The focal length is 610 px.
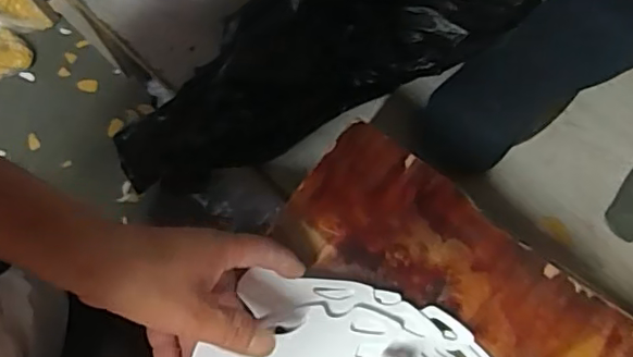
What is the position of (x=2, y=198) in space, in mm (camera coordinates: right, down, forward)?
(-190, 12, 359)

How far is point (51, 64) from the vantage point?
1.429 meters

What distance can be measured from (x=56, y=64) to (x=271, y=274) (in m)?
1.180

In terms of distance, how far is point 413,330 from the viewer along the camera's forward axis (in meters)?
0.493

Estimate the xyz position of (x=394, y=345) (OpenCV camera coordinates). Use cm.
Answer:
(5.7, 12.6, 48.9)

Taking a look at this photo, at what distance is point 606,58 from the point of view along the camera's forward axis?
0.663 meters

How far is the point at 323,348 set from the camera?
47.9cm

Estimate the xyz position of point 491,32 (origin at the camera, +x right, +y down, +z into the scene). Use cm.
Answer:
(17.3, -14.7, 62.1)

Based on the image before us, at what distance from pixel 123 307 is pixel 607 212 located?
507 mm

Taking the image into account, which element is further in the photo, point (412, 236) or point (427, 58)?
point (427, 58)

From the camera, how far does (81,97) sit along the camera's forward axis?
1.433m

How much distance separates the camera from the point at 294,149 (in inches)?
26.40

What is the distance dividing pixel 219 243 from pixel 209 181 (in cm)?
25.6

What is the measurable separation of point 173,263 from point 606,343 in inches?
13.52

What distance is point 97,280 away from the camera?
0.363 m

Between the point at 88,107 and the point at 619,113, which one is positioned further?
the point at 88,107

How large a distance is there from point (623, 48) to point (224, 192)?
0.447m

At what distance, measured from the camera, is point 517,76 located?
2.180 ft

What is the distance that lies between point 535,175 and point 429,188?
18.8 cm

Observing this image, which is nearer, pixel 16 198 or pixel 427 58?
pixel 16 198

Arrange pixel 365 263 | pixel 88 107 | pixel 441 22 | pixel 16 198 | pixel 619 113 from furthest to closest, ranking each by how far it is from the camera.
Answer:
pixel 88 107 > pixel 619 113 > pixel 441 22 > pixel 365 263 > pixel 16 198

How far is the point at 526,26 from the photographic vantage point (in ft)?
2.212

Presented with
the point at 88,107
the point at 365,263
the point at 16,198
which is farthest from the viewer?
the point at 88,107
